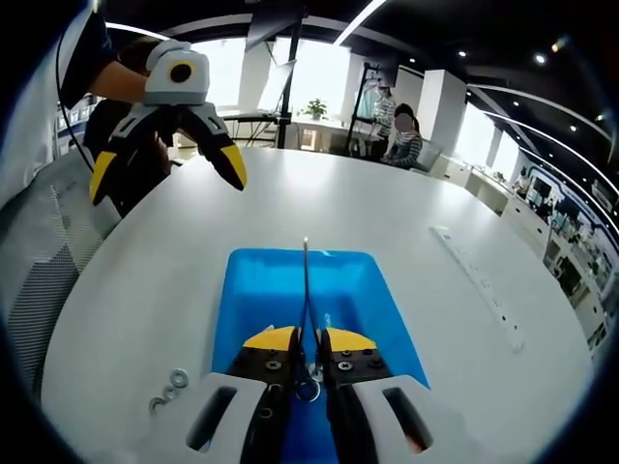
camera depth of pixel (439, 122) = 113.6 in
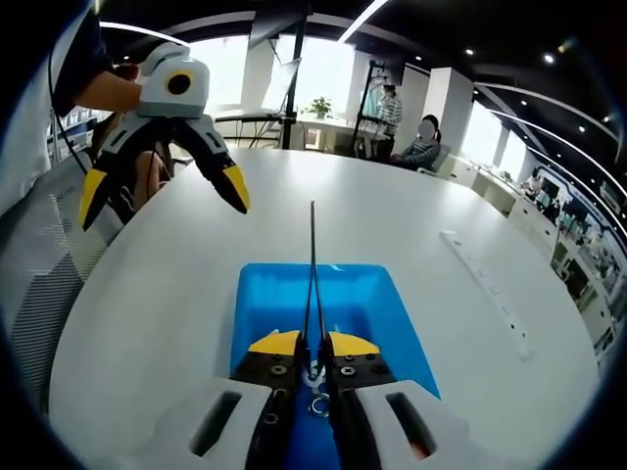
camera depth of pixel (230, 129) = 136.3 in
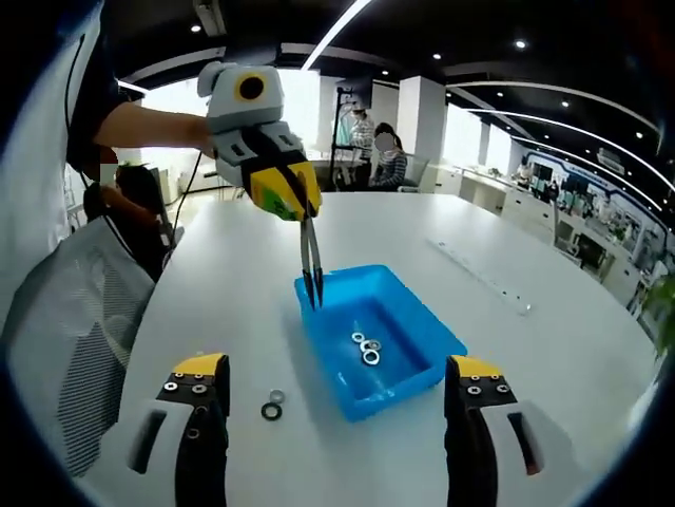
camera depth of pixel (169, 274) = 12.6 in
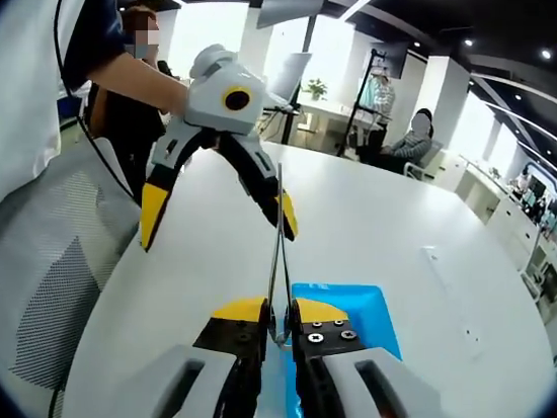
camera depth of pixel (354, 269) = 13.0 in
